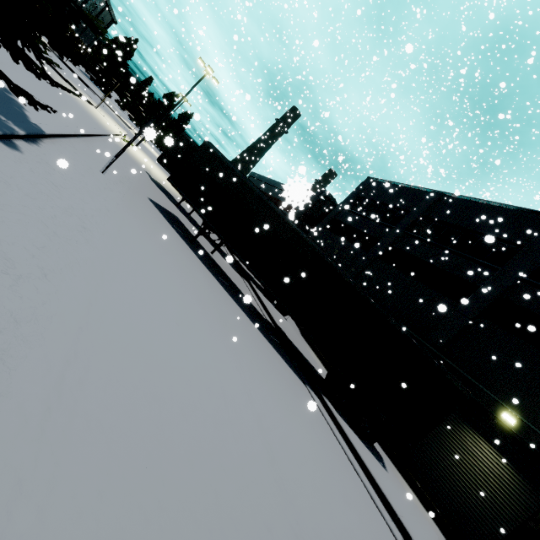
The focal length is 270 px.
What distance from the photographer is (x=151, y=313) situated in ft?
17.7

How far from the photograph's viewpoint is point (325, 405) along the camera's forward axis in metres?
9.77

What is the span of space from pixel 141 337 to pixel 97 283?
125 centimetres

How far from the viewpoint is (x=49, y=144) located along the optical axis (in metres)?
7.81

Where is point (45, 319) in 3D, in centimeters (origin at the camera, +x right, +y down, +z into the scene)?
(-273, 60, 329)

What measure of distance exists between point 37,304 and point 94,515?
7.82 feet

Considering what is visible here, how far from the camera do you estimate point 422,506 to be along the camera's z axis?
1113cm

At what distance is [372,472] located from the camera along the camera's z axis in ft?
25.5

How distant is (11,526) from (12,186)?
16.8ft

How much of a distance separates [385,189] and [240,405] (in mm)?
25214

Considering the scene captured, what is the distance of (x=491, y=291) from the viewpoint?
570 inches

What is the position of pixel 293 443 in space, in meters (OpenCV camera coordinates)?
(0.51, 3.84, 5.98)

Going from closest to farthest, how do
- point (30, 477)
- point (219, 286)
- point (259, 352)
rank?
point (30, 477) → point (259, 352) → point (219, 286)

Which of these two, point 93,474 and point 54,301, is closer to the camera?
point 93,474

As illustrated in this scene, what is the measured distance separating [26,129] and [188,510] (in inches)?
350

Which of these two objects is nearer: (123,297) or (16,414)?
(16,414)

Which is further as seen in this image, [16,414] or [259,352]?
[259,352]

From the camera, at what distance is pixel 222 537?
2.98 m

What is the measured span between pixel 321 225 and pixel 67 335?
26.2 meters

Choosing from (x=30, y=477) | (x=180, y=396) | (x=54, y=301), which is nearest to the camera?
(x=30, y=477)

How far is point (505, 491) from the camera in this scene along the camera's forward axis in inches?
410

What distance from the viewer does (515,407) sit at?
37.5 feet

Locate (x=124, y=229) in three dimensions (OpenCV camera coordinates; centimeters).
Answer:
(-419, -118, 778)
